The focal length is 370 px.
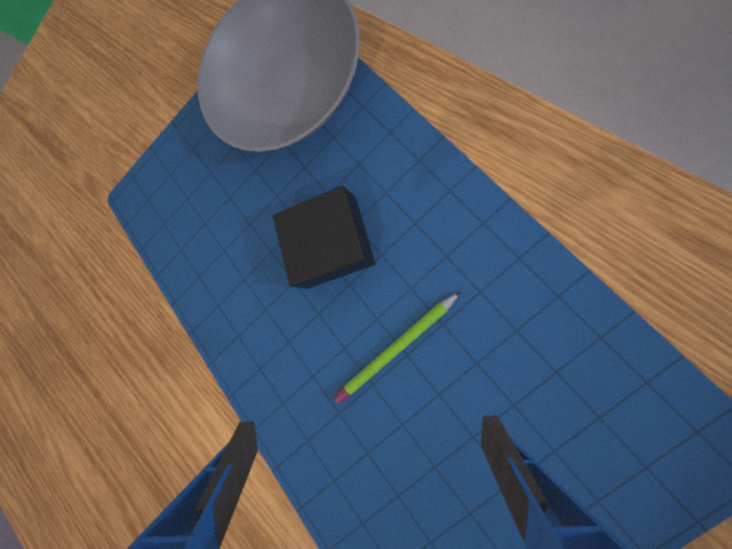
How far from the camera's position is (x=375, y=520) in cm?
28.0

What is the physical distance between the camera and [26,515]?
0.399 meters

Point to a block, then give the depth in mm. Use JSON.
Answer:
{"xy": [323, 239], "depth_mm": 284}

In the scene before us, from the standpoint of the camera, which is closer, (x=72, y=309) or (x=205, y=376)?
(x=205, y=376)

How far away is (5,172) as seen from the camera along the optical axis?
0.478 m

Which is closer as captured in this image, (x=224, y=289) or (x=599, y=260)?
(x=599, y=260)

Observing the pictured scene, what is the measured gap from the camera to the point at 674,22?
94.7cm

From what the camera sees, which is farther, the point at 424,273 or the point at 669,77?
the point at 669,77

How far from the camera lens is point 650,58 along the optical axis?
955 mm

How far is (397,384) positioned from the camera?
0.939 ft

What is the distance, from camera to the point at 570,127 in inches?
10.58

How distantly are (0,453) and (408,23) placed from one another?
1381 mm

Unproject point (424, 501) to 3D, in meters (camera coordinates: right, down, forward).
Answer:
(0.043, 0.166, 0.271)

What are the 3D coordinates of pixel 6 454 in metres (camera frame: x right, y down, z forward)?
(-0.409, 0.205, 0.420)

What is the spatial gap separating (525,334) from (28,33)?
1.460m

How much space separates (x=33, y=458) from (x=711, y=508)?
1.979 feet

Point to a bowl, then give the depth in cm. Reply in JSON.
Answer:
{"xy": [277, 70], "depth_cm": 35.0}

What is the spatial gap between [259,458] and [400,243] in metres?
0.221

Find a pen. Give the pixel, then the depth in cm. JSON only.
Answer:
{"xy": [395, 349], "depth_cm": 28.1}

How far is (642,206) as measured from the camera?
249 mm
